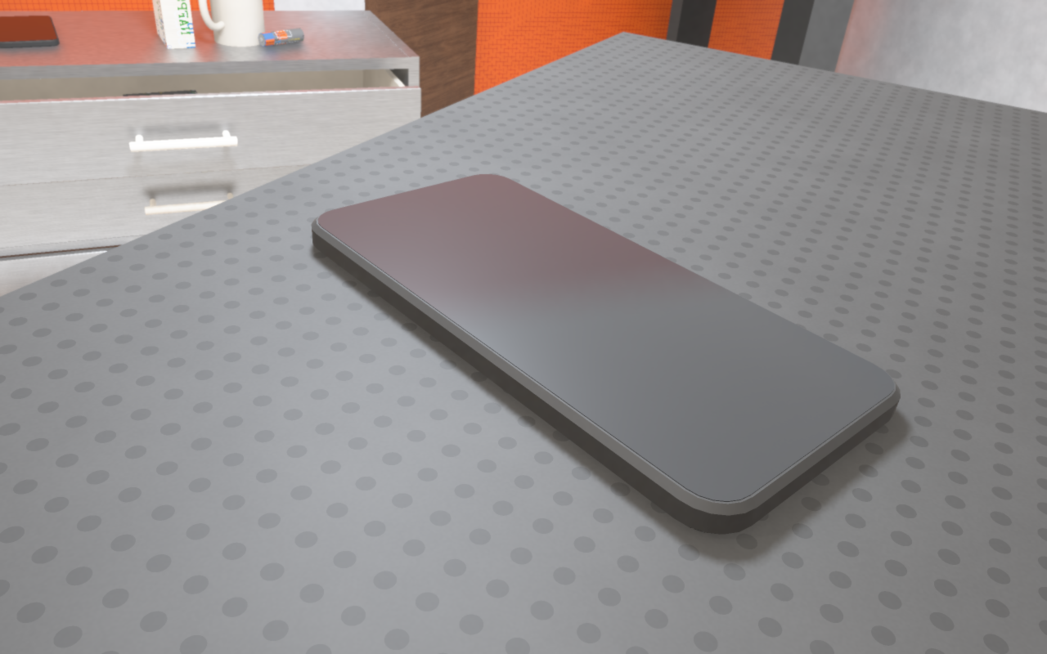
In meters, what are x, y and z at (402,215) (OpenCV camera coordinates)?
(-0.037, -0.034, 0.252)

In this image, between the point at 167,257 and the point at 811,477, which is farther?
the point at 167,257

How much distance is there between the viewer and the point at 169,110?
100.3 centimetres

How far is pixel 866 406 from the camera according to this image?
0.185 m

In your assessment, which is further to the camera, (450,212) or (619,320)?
(450,212)

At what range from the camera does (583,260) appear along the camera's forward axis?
0.235m

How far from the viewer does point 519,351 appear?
0.193 metres

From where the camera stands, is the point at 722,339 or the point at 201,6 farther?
the point at 201,6

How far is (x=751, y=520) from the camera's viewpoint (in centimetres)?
15.8

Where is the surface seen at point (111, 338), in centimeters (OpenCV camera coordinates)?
(-10.0, 0.3, 19.9)

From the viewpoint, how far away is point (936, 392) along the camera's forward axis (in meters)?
0.206

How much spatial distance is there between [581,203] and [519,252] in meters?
0.063

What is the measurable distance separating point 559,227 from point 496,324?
0.062 metres

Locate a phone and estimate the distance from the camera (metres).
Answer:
(617, 345), 0.198 metres

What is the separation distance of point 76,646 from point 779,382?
148 mm

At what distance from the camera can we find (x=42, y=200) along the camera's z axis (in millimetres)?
1074

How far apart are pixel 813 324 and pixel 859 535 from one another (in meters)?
0.082

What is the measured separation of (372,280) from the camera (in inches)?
8.78
